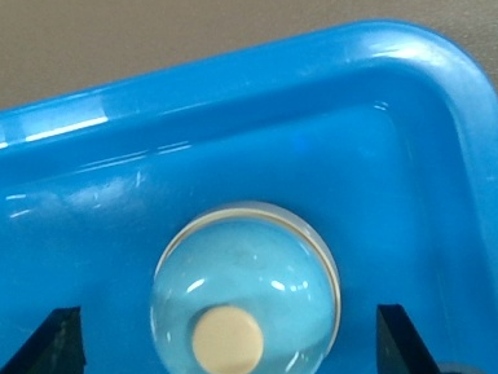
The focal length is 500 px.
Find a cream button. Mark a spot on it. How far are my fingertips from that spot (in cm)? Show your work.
Where the fingertips would meet: at (228, 315), depth ≈ 16.4 cm
Cream button: at (228, 341), depth ≈ 13.8 cm
Ahead = object depth - fingertip depth = 13.8 - 16.4 = -2.6 cm
Right of the fingertips ≈ 0.2 cm
Down from the fingertips ≈ -0.2 cm
Total distance = sqrt(ahead^2 + right^2 + down^2) = sqrt((-2.6)^2 + 0.2^2 + (-0.2)^2) = 2.6 cm
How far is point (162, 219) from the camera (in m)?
0.183
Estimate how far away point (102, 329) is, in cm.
18.7
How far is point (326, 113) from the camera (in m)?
0.173
